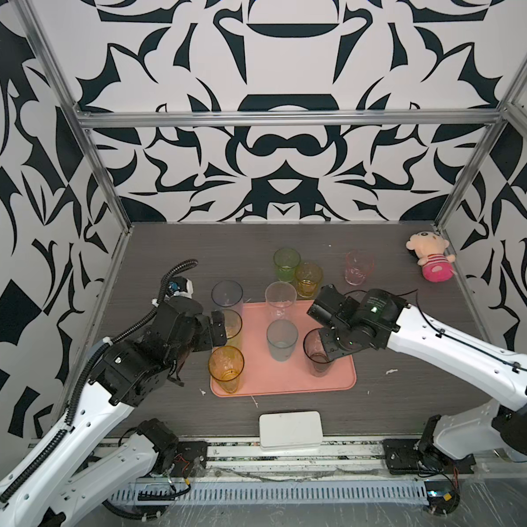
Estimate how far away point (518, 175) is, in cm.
91.1
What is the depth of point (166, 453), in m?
0.65
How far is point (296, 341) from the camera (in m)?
0.82
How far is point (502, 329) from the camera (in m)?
0.96
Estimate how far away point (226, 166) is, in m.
1.10
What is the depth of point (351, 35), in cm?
81.2
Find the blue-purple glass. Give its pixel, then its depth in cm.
(226, 294), 88.0 cm
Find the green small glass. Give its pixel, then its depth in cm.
(286, 262), 108.9 cm
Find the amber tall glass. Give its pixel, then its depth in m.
(229, 360), 0.791 m
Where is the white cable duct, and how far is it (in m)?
(318, 491), 0.718 m
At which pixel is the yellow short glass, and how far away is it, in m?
(308, 275), 1.041 m
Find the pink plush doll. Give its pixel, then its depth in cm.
(430, 249), 107.9 cm
